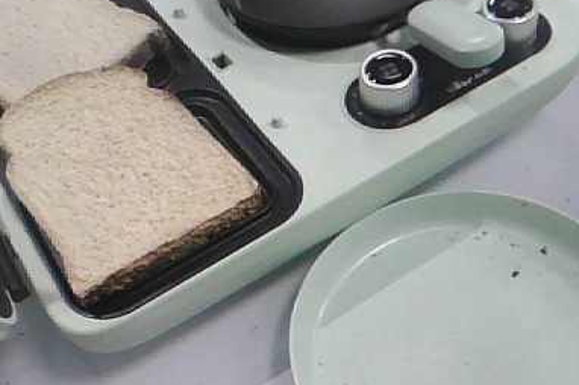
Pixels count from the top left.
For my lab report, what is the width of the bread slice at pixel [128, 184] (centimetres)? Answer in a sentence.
The bread slice at pixel [128, 184] is roughly 10.1 centimetres across.
